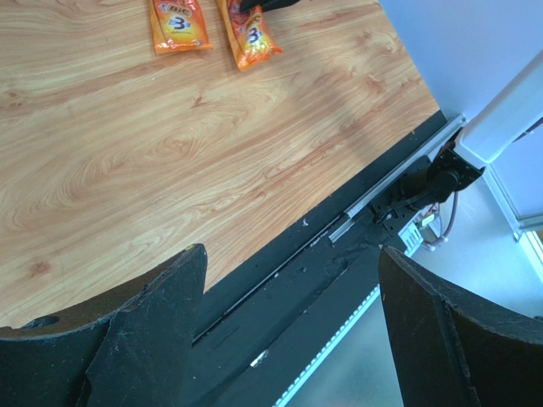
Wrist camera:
Query: What distance is point column 393, row 235 from the camera at?
1: 992 mm 2: 592 mm
Result: 2: 592 mm
Query: what is distance between point column 205, row 76 and point column 399, row 298
1: 929 mm 2: 1901 mm 3: 453 mm 4: 221 mm
Result: 3: 453 mm
Query: Can you tell how far point column 483, row 47 is from the camera?
1: 1211 mm 2: 2069 mm 3: 709 mm
Result: 3: 709 mm
Query: If I'm looking through this camera, how far away is point column 399, row 298?
1: 66 mm 2: 356 mm 3: 116 mm 4: 203 mm
Result: 3: 116 mm
Query: What is the distance between the camera and point column 181, row 354?
1: 119 mm 2: 63 mm
Result: 1: 119 mm
Query: Looking at this photo, what's the depth of point column 311, row 242?
1: 1097 mm 2: 2320 mm 3: 519 mm
Result: 3: 519 mm
